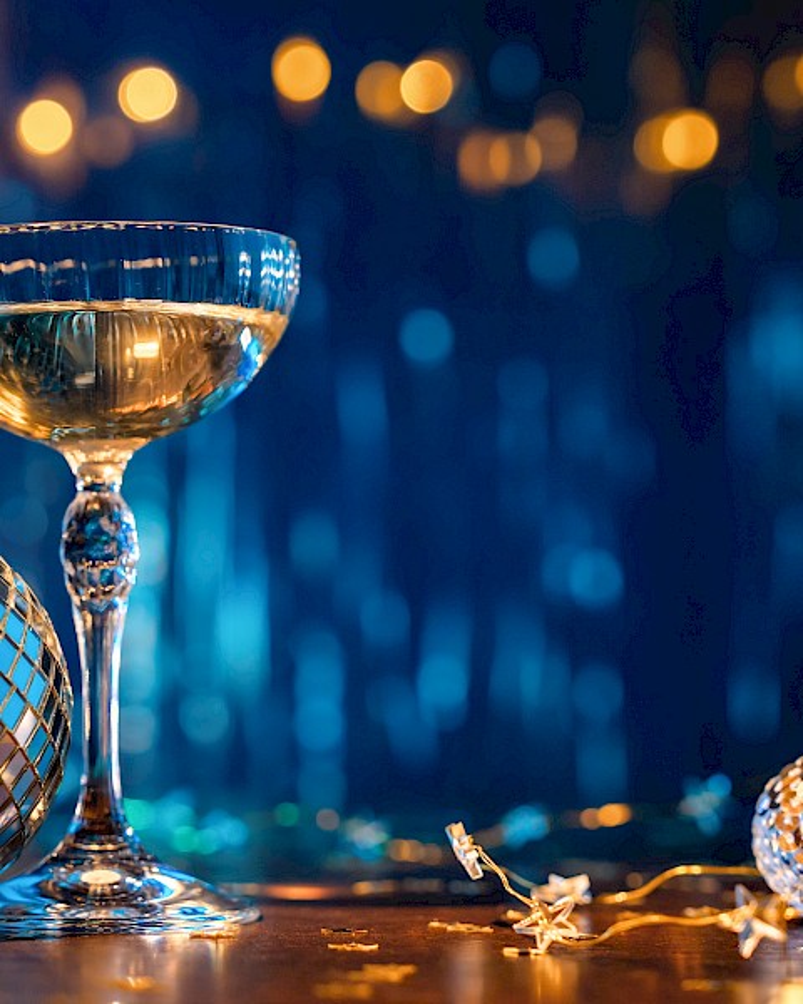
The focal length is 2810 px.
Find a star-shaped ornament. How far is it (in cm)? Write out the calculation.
Pixel: (755, 921)
Opposite edges: (728, 929), (785, 909)
Span in the image = √((785 - 728)² + (929 - 909)²) = 60 px
Real span ≈ 1.3 cm
Distance = focal length × real span / span in the image = 2810 × 1.3 / 60 = 60.9 cm
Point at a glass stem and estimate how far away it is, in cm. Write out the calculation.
Pixel: (99, 641)
Opposite edges: (96, 464), (99, 849)
Span in the image = √((99 - 96)² + (849 - 464)²) = 385 px
Real span ≈ 9.4 cm
Distance = focal length × real span / span in the image = 2810 × 9.4 / 385 = 68.6 cm
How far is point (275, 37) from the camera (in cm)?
85.1
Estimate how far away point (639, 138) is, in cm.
85.1
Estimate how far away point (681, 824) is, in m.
0.847
